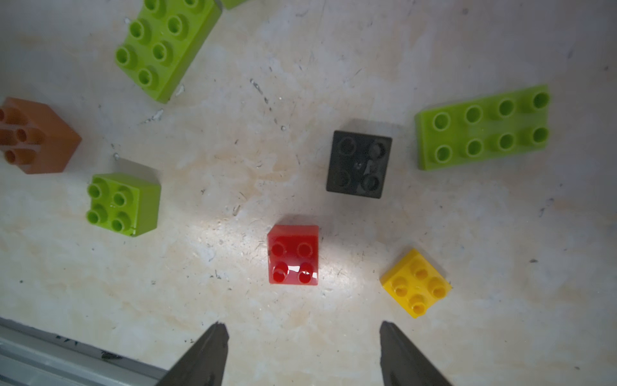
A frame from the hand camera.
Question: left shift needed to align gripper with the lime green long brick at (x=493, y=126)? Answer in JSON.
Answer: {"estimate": false}

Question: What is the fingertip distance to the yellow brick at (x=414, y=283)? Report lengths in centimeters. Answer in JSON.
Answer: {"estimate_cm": 8.4}

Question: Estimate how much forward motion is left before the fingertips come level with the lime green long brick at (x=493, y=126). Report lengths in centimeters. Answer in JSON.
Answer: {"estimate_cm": 6.2}

